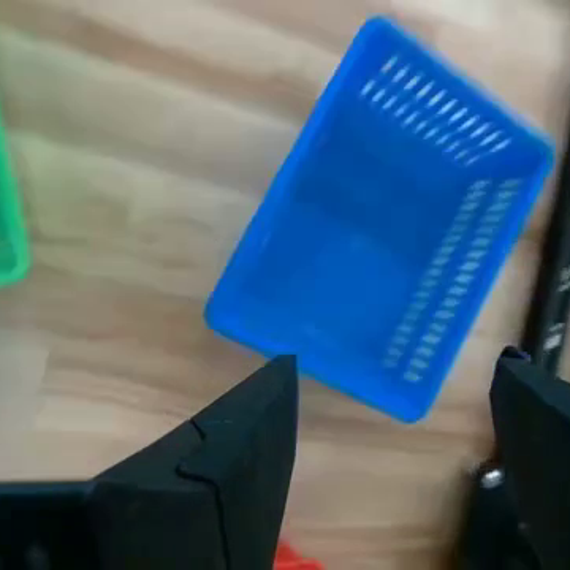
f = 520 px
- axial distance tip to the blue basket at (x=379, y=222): 19.2 centimeters
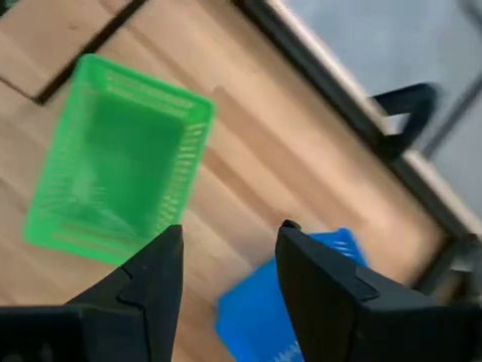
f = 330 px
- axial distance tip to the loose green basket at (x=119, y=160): 20.6 centimeters
